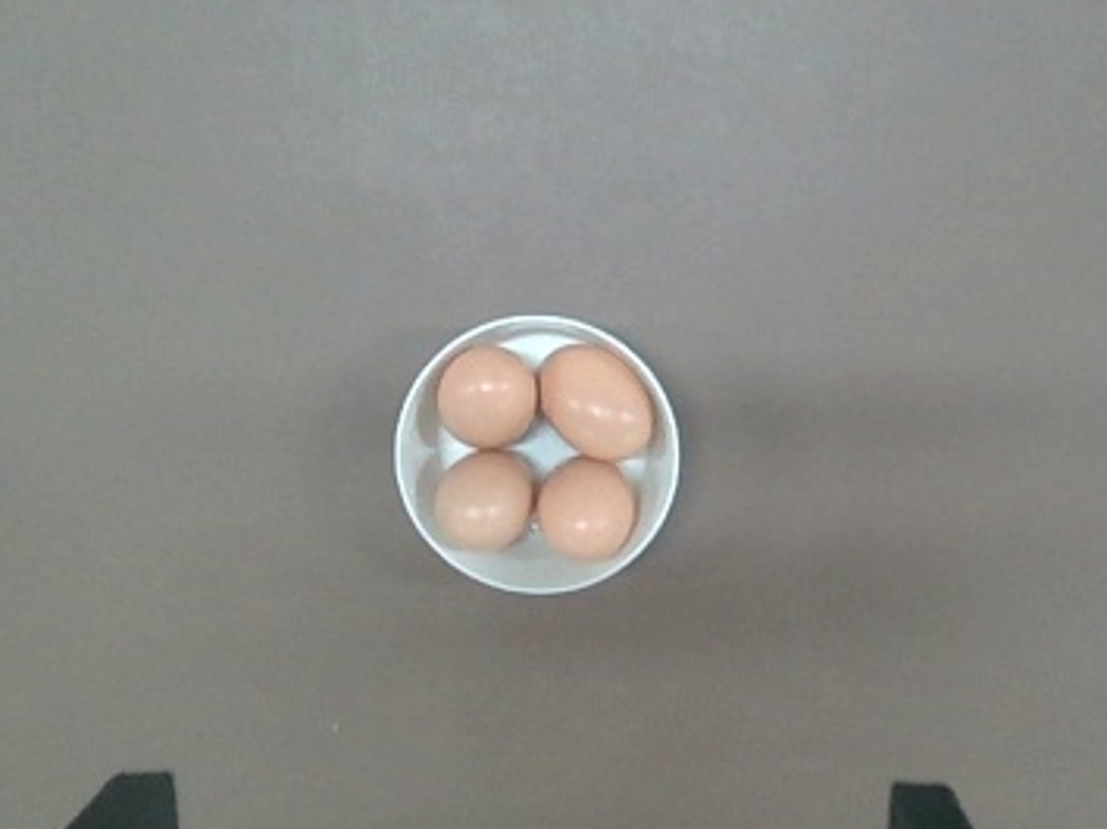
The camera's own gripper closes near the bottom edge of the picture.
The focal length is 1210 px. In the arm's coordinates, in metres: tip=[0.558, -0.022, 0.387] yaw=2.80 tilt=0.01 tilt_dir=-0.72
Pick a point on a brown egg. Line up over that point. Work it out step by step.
Brown egg: pixel (592, 395)
Where the gripper would land: (597, 421)
Offset right in the picture ≈ -0.003 m
Offset up in the picture ≈ 0.011 m
Picture right, in the arm's axes = (cos(yaw), sin(yaw)) = (cos(2.80), sin(2.80)) = (-0.942, 0.335)
Picture up, in the arm's axes = (-sin(yaw), cos(yaw)) = (-0.335, -0.942)
Move = offset right · picture right + offset up · picture up = -0.003 · (-0.942, 0.335) + 0.011 · (-0.335, -0.942) = (-0.001, -0.011) m
Goal = tip + move = (0.558, -0.022) + (-0.001, -0.011) = (0.557, -0.033) m
Length of the move = √((-0.001)² + (-0.011)²) = 0.011 m
Lined up already (within 0.02 m)? 0.011 < 0.02, so yes
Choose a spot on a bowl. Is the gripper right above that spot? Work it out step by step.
Bowl: pixel (530, 567)
Where the gripper would land: (597, 421)
Offset right in the picture ≈ -0.030 m
Offset up in the picture ≈ -0.065 m
Picture right, in the arm's axes = (cos(yaw), sin(yaw)) = (cos(2.80), sin(2.80)) = (-0.942, 0.335)
Picture up, in the arm's axes = (-sin(yaw), cos(yaw)) = (-0.335, -0.942)
Move = offset right · picture right + offset up · picture up = -0.030 · (-0.942, 0.335) + (-0.065) · (-0.335, -0.942) = (0.050, 0.051) m
Goal = tip + move = (0.558, -0.022) + (0.050, 0.051) = (0.608, 0.029) m
Length of the move = √(0.050² + 0.051²) = 0.071 m
Lined up (within 0.02 m)? 0.071 ≥ 0.02, so no
